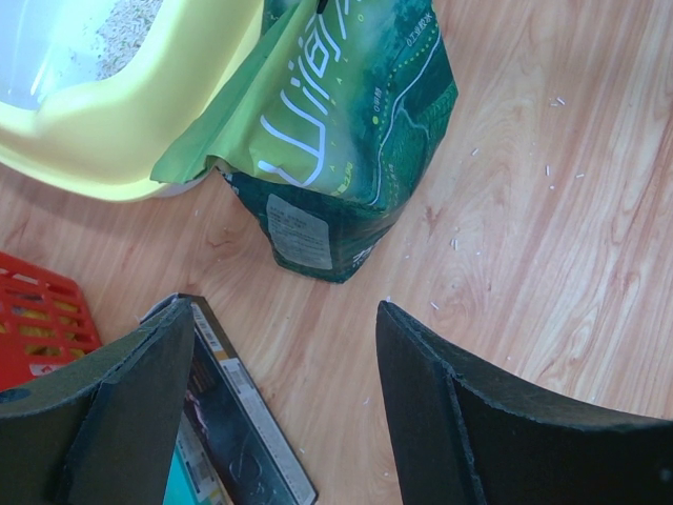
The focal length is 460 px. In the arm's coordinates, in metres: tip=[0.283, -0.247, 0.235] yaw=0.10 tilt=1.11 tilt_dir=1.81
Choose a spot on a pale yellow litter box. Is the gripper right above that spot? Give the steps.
Pale yellow litter box: pixel (85, 142)
Spot straight below the gripper: (358, 332)
Offset right in the picture ≈ -0.153 m
Offset up in the picture ≈ 0.113 m
Picture right, in the arm's axes = (cos(yaw), sin(yaw)) = (cos(0.10), sin(0.10)) = (0.995, 0.100)
Picture up, in the arm's axes = (-sin(yaw), cos(yaw)) = (-0.100, 0.995)
Move = offset right · picture right + offset up · picture up = -0.153 · (0.995, 0.100) + 0.113 · (-0.100, 0.995) = (-0.164, 0.097) m
New position = tip + move = (0.283, -0.247) + (-0.164, 0.097) = (0.119, -0.150) m
Length of the move = √((-0.164)² + 0.097²) = 0.191 m
Lined up (within 0.02 m)? 0.191 ≥ 0.02, so no
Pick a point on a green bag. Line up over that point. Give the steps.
Green bag: pixel (318, 130)
Spot straight below the gripper: (358, 332)
Offset right in the picture ≈ 0.001 m
Offset up in the picture ≈ 0.088 m
Picture right, in the arm's axes = (cos(yaw), sin(yaw)) = (cos(0.10), sin(0.10)) = (0.995, 0.100)
Picture up, in the arm's axes = (-sin(yaw), cos(yaw)) = (-0.100, 0.995)
Move = offset right · picture right + offset up · picture up = 0.001 · (0.995, 0.100) + 0.088 · (-0.100, 0.995) = (-0.008, 0.088) m
New position = tip + move = (0.283, -0.247) + (-0.008, 0.088) = (0.275, -0.159) m
Length of the move = √((-0.008)² + 0.088²) = 0.088 m
Lined up to begin with (within 0.02 m)? 0.088 ≥ 0.02, so no
